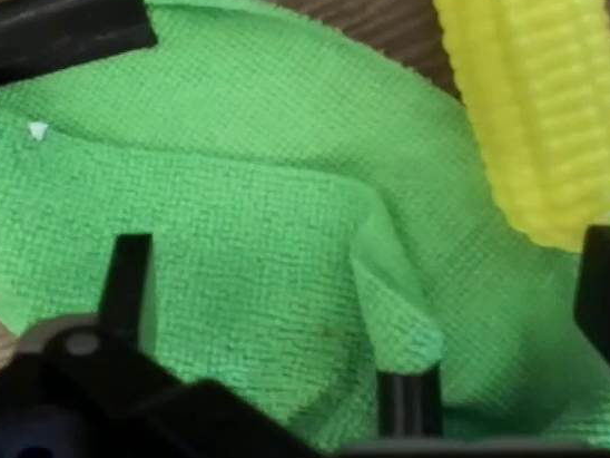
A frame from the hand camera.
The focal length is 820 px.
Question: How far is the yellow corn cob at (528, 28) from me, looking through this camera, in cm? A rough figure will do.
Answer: 16 cm

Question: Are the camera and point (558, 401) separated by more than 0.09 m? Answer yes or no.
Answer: yes

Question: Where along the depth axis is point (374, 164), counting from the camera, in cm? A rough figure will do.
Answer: 20 cm

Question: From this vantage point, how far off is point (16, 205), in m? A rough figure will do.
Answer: 0.21 m

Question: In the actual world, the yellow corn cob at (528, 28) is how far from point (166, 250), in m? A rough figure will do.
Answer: 0.10 m

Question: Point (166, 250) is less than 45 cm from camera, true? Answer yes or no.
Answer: yes

